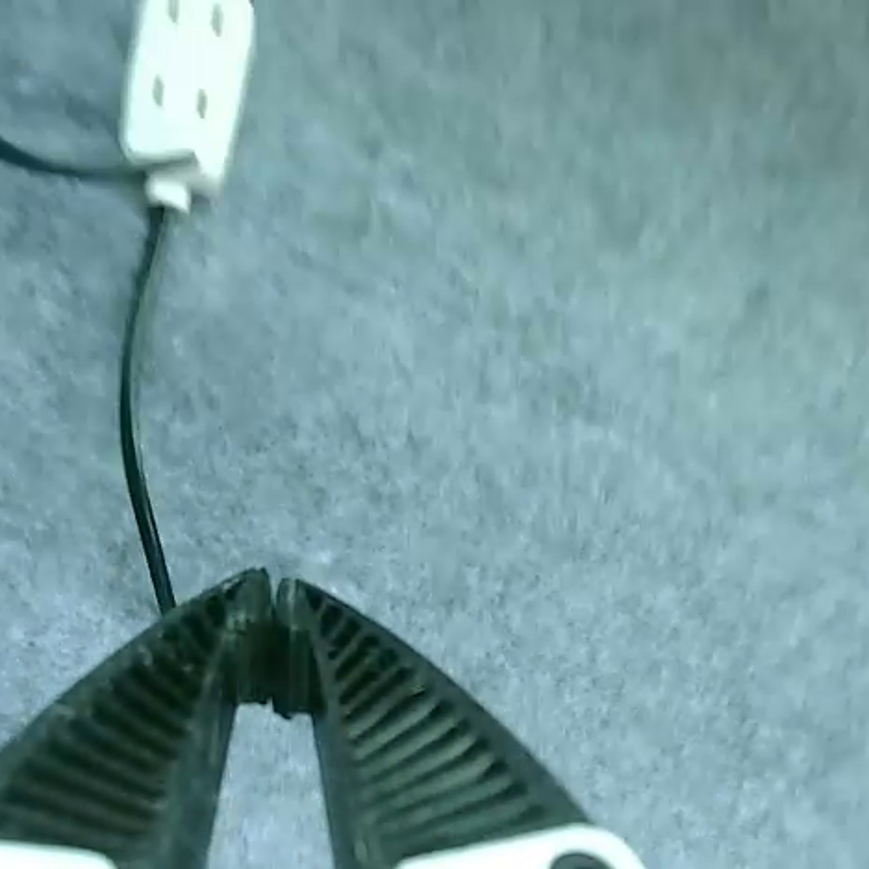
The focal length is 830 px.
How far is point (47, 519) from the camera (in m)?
0.247
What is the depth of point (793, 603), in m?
0.291
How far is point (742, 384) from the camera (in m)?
0.283
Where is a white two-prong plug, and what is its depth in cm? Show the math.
Pixel: (191, 47)
Edge pixels: (126, 90), (239, 109)
Size in the image = √((239 - 126)² + (109 - 90)²) = 115 px
True size ≈ 3.1 cm
Depth = focal length × true size / size in the image = 830 × 3.1 / 115 = 22.4 cm
